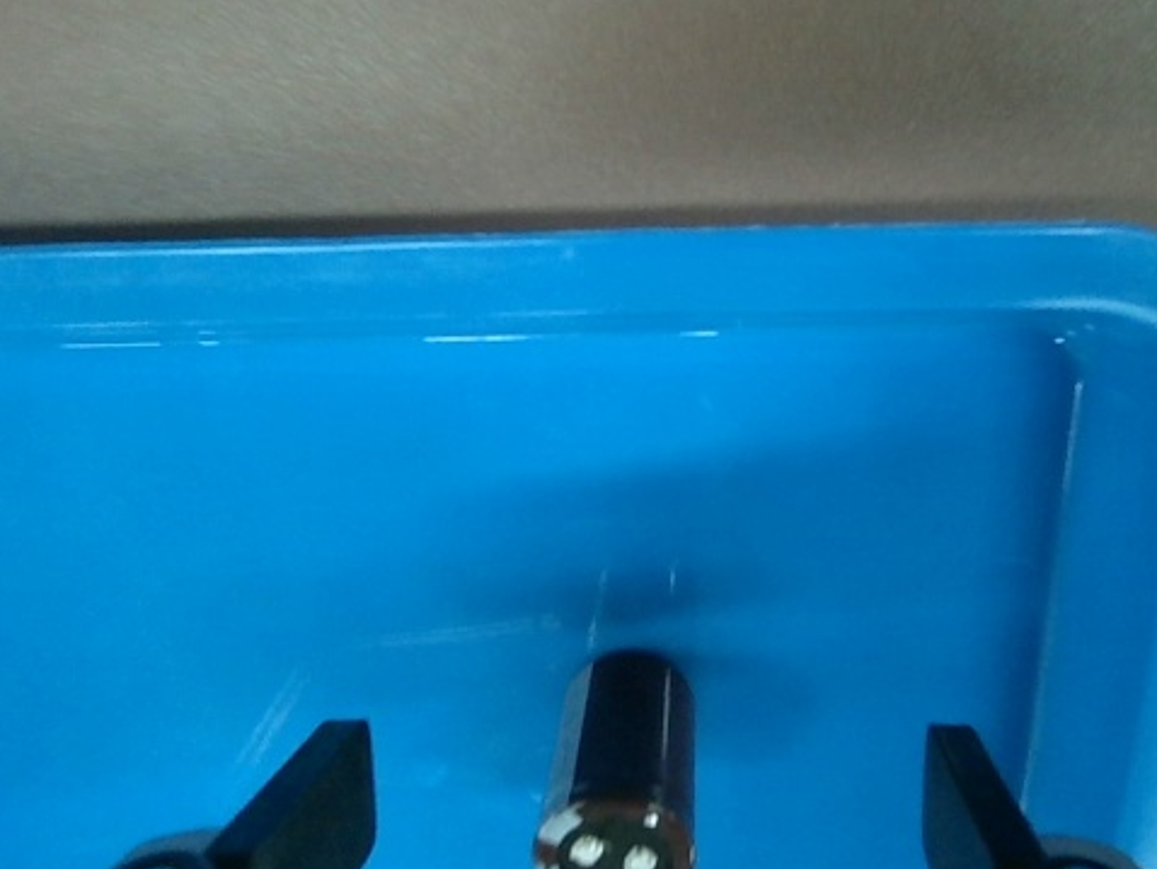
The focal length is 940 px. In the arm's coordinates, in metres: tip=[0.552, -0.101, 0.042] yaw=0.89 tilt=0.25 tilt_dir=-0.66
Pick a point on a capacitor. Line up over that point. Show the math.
Capacitor: at (628, 785)
Where the gripper would land: (659, 627)
Gap right in the image ≈ -0.004 m
Gap up in the image ≈ -0.009 m
Image right, in the arm's axes = (cos(yaw), sin(yaw)) = (cos(0.89), sin(0.89)) = (0.629, 0.777)
Image up, in the arm's axes = (-sin(yaw), cos(yaw)) = (-0.777, 0.629)
Move = gap right × image right + gap up × image up = -0.004 × (0.629, 0.777) + (-0.009) × (-0.777, 0.629) = (0.004, -0.009) m
Target = tip + move = (0.552, -0.101) + (0.004, -0.009) = (0.556, -0.110) m
Length of the move = √(0.004² + (-0.009)²) = 0.010 m
Lined up to begin with (within 0.02 m)? 0.010 < 0.02, so yes
